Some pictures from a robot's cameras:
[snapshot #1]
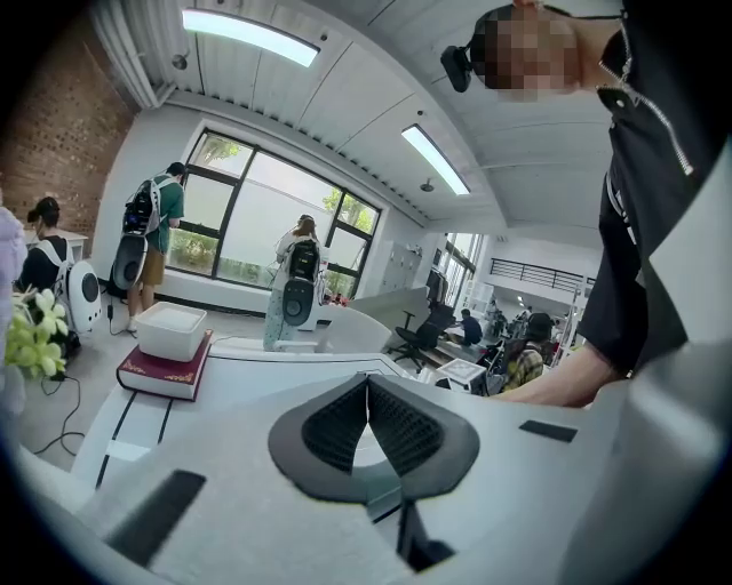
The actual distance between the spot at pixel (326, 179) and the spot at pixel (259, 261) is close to 1.85m.
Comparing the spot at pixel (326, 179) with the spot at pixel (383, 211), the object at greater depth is the spot at pixel (383, 211).
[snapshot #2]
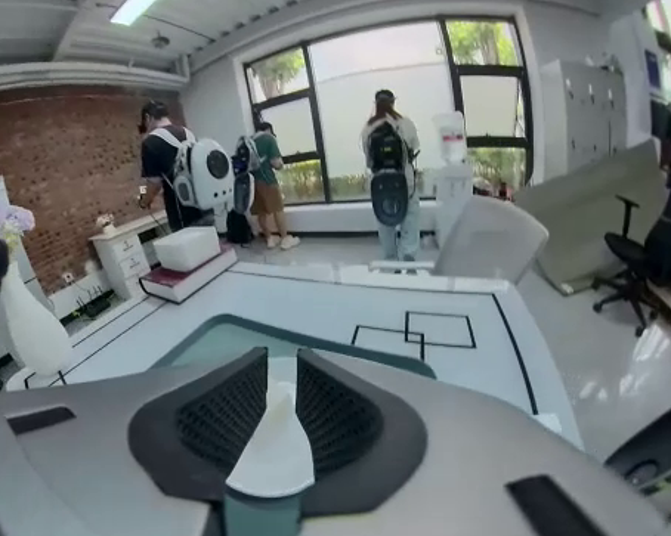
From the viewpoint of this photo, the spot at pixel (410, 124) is 1.67m away.
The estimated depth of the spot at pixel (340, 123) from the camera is 2.54m.
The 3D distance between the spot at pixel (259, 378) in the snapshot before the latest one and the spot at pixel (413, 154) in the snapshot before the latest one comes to 2.85m.
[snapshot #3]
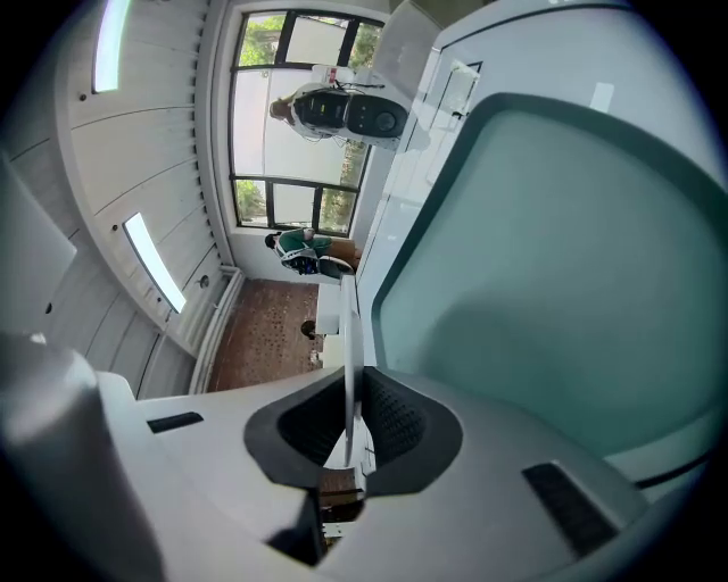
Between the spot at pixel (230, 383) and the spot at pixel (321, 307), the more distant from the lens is the spot at pixel (230, 383).
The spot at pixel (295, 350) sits 2.82m from the camera.
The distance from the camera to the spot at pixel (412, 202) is 0.24m.
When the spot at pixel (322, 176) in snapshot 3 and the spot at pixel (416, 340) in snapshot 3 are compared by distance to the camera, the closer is the spot at pixel (416, 340) in snapshot 3.
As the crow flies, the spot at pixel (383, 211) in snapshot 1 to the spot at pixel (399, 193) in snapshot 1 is 0.50m.
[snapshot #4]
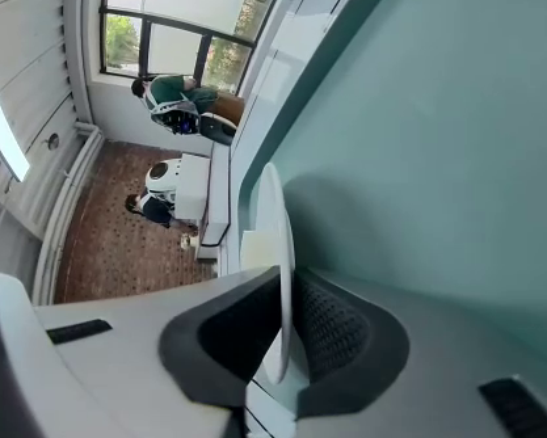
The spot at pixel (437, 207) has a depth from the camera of 0.06m.
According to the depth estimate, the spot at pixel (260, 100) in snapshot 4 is 0.29m from the camera.
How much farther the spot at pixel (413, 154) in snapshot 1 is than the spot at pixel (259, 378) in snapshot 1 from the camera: 1.65m.
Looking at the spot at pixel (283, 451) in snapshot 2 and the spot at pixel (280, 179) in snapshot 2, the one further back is the spot at pixel (280, 179) in snapshot 2.
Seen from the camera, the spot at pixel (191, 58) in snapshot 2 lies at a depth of 1.99m.
